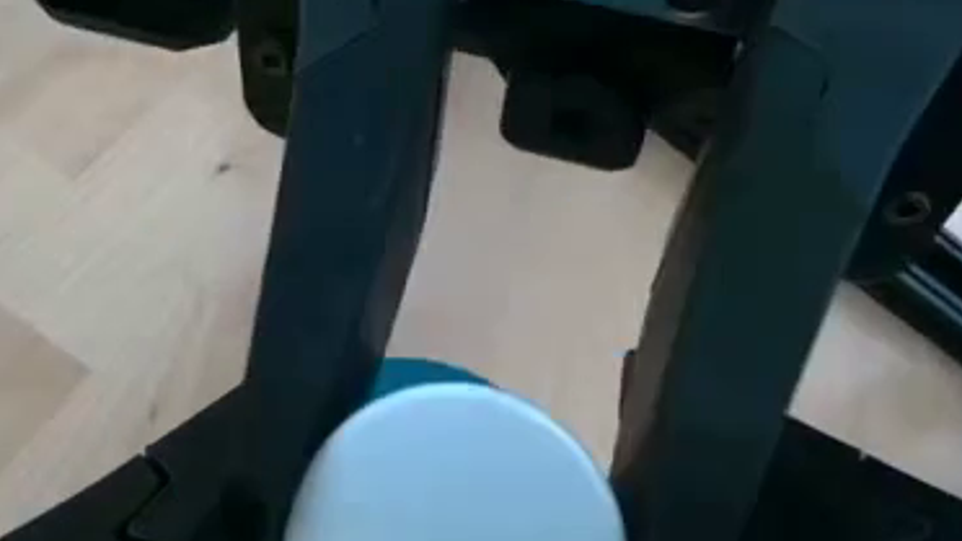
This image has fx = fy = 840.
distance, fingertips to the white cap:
5.7 centimetres.
